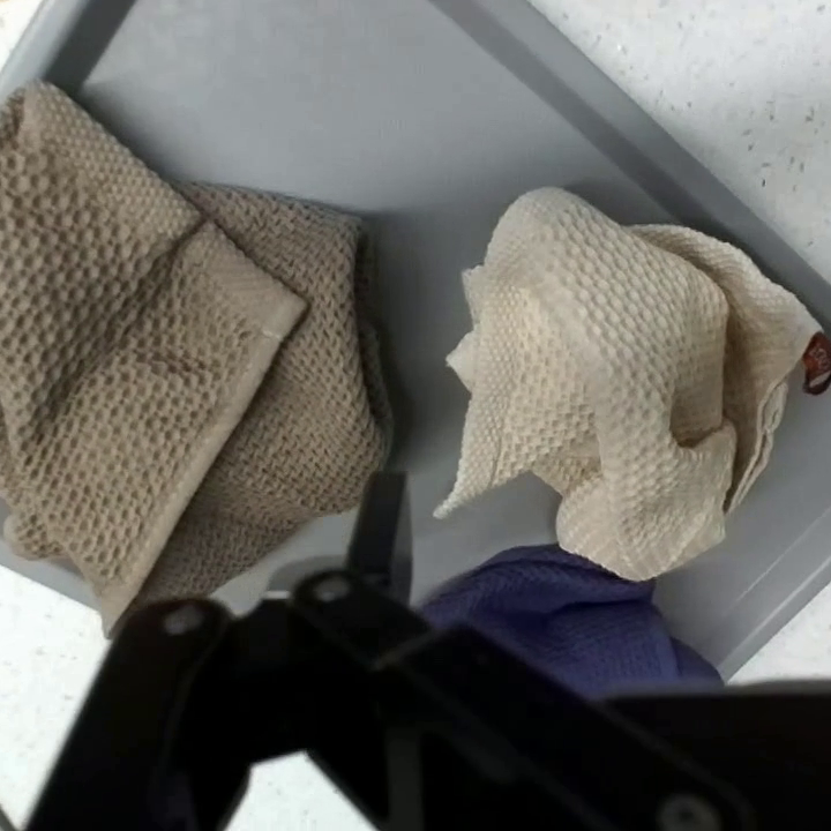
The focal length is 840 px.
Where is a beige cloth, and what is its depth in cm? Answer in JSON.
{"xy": [620, 380], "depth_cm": 27.6}
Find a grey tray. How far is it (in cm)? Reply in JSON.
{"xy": [354, 105], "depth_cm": 31.5}
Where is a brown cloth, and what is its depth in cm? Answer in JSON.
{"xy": [158, 380], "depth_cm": 29.2}
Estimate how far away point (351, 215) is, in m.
0.330
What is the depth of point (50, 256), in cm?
27.3
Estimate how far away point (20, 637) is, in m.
0.389
